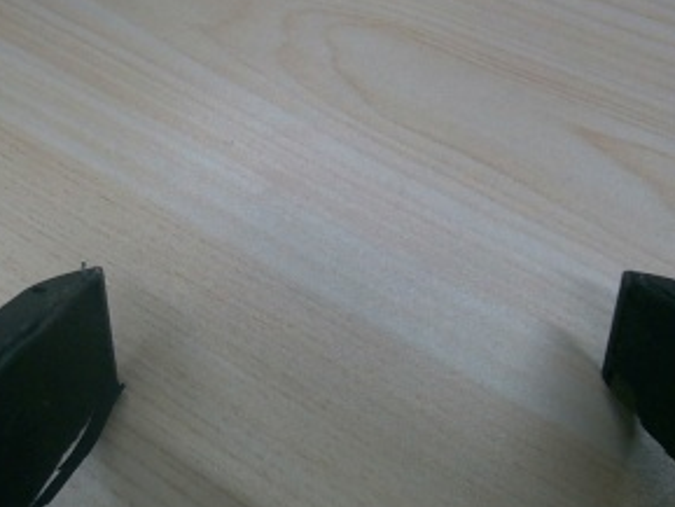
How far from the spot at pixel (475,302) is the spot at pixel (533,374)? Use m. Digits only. 0.017
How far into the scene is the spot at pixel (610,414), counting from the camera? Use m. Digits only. 0.095
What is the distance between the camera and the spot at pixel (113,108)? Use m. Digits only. 0.124
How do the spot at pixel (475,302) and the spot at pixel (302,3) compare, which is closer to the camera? spot at pixel (475,302)
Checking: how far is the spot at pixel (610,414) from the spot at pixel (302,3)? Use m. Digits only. 0.128
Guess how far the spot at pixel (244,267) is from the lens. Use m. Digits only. 0.105
